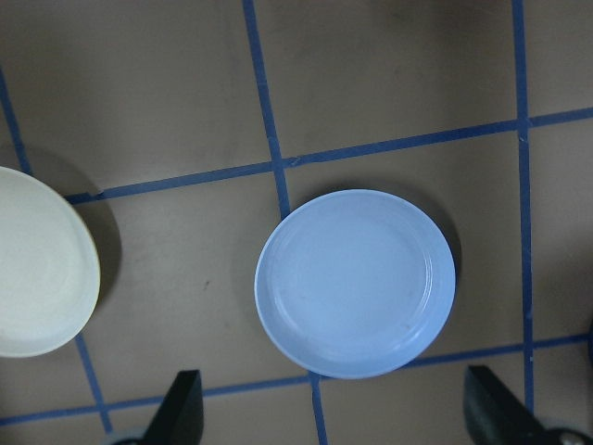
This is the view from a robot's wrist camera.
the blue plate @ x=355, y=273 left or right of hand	Right
